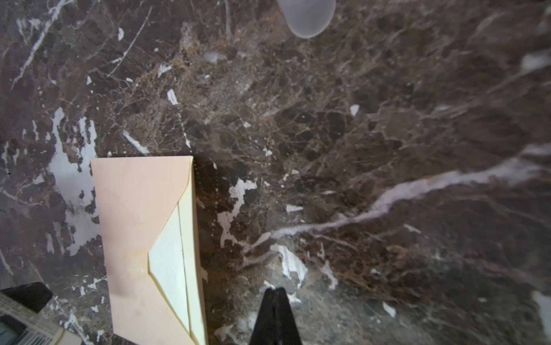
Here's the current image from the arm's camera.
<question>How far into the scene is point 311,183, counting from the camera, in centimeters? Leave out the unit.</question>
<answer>11.0</answer>
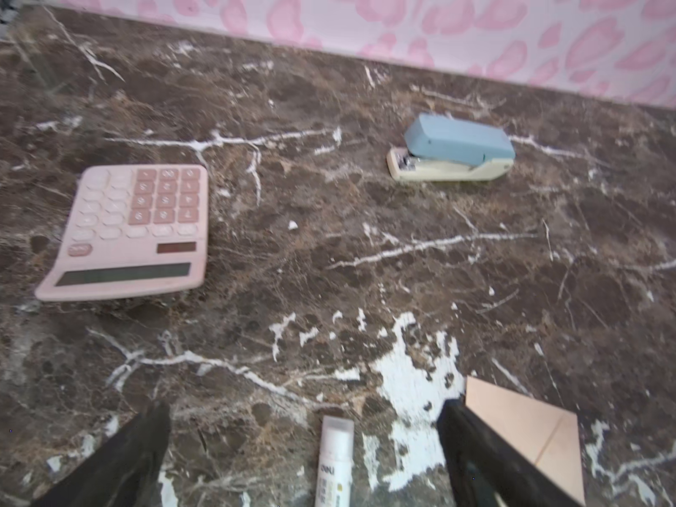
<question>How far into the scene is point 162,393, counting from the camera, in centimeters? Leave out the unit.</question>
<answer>21.6</answer>
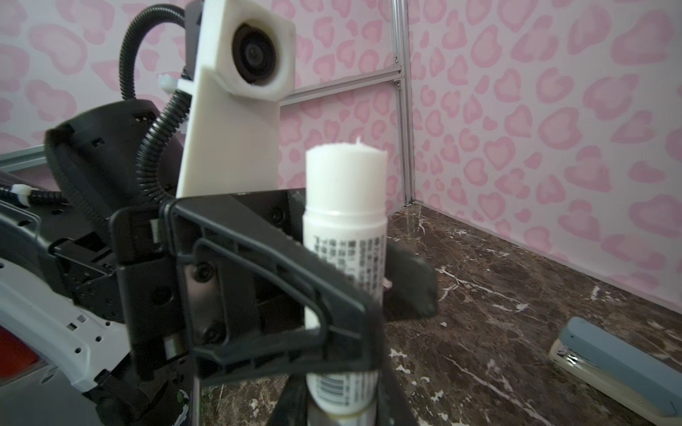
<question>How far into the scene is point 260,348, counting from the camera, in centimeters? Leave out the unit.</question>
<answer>7.5</answer>
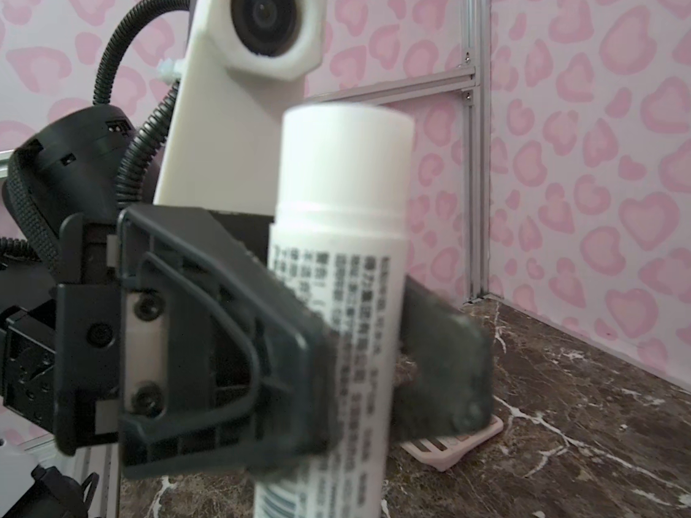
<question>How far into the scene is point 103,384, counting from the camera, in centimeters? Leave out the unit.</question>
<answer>10.9</answer>
